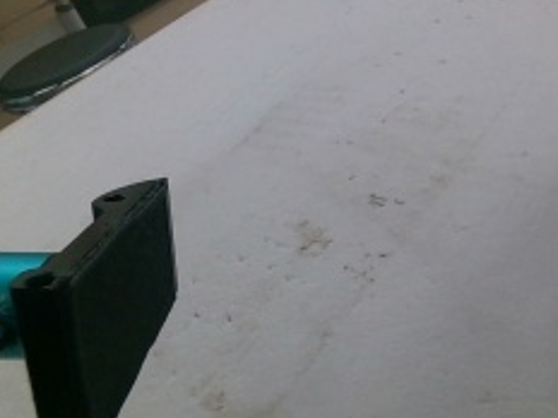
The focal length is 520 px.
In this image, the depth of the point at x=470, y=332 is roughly sixteen centimetres.
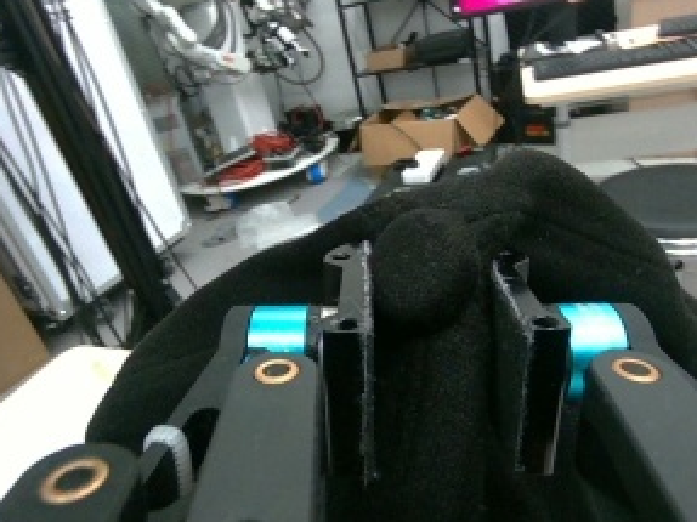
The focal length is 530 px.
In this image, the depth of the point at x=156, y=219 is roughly two hundred forty-five centimetres.
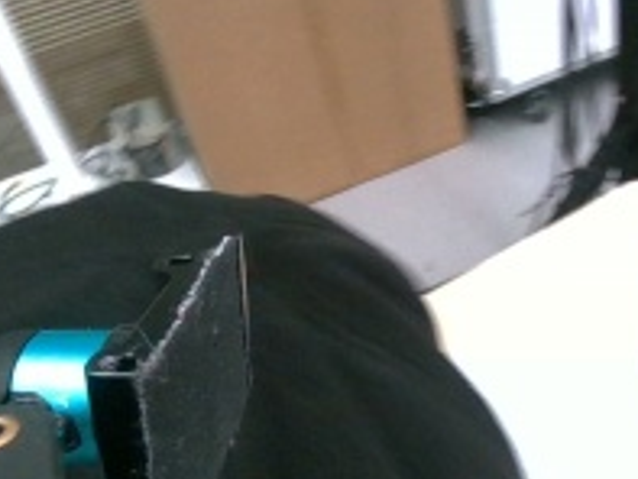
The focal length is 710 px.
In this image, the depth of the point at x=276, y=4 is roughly one hundred sixty-one centimetres.
